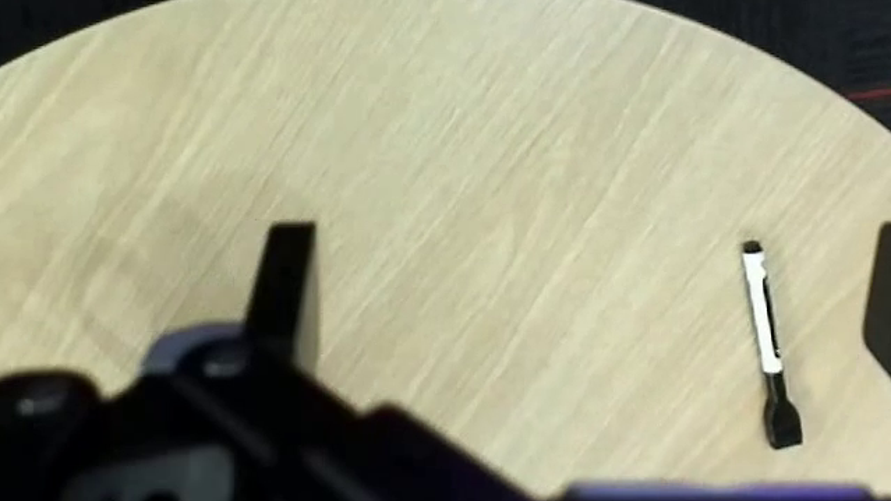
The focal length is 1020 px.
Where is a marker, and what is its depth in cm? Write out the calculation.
Location: (784, 433)
Opposite edges: (743, 248), (786, 445)
Apparent size = √((786 - 743)² + (445 - 248)²) = 202 px
Real size ≈ 11.6 cm
Depth = focal length × real size / apparent size = 1020 × 11.6 / 202 = 58.6 cm
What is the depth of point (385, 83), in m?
0.55
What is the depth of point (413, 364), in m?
0.57
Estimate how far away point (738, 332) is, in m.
0.58
